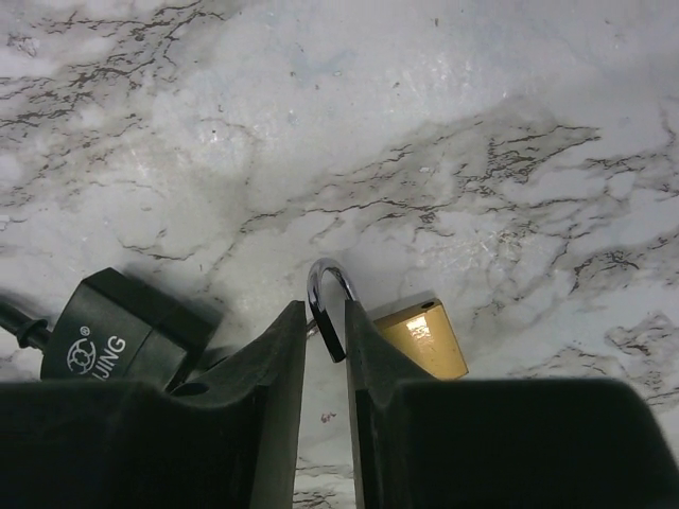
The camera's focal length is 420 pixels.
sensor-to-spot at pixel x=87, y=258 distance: 6.6 in
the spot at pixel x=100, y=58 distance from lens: 5.9 in
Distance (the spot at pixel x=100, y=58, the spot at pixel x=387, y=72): 4.1 in
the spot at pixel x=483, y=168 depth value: 6.0 in
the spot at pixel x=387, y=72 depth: 5.8 in
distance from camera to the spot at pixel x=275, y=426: 3.1 in
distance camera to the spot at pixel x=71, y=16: 5.7 in
